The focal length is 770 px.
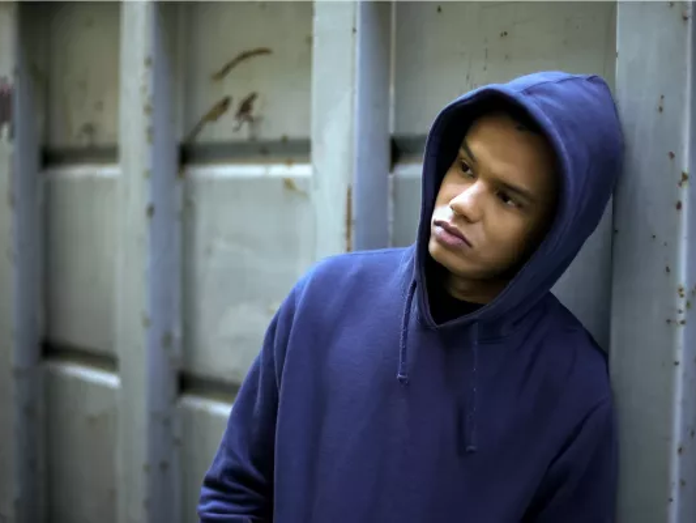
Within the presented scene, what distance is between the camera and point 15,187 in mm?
2257

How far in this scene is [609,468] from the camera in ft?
3.74

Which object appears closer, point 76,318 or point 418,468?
point 418,468

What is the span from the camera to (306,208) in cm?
169

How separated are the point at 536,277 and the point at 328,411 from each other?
41cm

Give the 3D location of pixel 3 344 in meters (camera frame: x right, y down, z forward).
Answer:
(-1.05, 0.25, 2.32)

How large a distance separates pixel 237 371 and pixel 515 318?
2.90ft

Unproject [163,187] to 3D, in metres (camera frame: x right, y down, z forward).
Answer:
(-0.46, -0.18, 1.92)

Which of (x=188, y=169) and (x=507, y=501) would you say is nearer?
(x=507, y=501)

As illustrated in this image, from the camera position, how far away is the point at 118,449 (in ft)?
6.58

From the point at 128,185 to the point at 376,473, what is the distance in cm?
109

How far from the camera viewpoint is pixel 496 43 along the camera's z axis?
54.9 inches

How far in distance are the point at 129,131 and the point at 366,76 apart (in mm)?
717

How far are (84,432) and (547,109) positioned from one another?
1.70 metres

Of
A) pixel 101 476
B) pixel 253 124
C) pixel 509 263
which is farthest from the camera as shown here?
pixel 101 476

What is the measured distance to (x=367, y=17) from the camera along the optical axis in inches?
59.2

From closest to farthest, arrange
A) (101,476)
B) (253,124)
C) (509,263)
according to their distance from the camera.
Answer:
(509,263) < (253,124) < (101,476)

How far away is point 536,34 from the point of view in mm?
1347

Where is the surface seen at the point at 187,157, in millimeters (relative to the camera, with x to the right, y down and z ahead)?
(-405, -262, 1935)

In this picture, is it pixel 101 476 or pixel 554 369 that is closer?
pixel 554 369

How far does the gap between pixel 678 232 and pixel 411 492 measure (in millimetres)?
558

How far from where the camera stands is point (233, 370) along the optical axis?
6.08ft

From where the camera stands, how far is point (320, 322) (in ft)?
4.24
